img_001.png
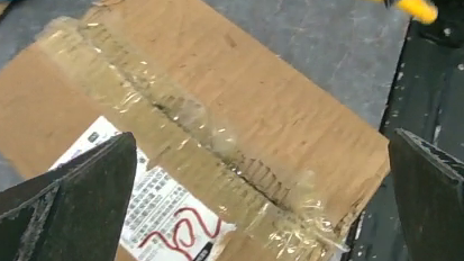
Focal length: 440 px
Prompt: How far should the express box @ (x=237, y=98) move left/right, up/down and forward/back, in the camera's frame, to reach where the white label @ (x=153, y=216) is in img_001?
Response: 5.0 cm left, 7.4 cm down, 5.2 cm back

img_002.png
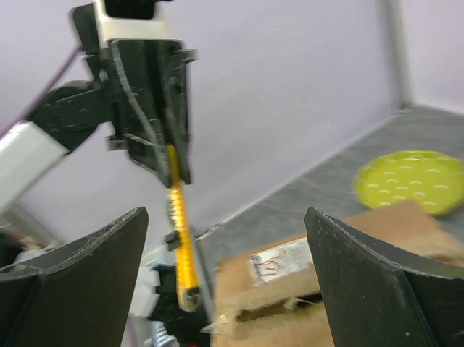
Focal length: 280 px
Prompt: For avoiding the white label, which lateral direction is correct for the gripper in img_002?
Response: left

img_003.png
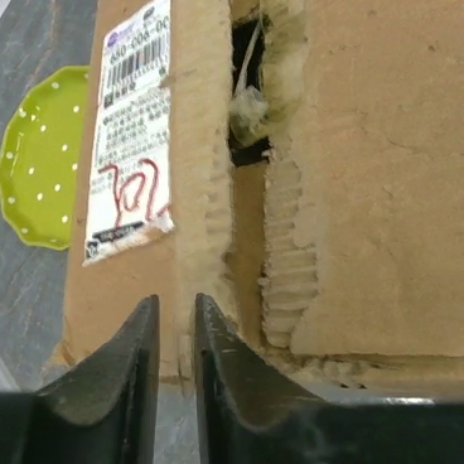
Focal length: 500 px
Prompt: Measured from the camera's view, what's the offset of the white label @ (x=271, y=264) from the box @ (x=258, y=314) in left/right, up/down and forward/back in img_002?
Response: 2.0 cm right, 4.0 cm up, 4.2 cm forward

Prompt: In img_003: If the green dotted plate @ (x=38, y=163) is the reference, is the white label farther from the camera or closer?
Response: closer

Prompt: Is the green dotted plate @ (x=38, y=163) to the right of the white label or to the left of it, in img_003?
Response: left

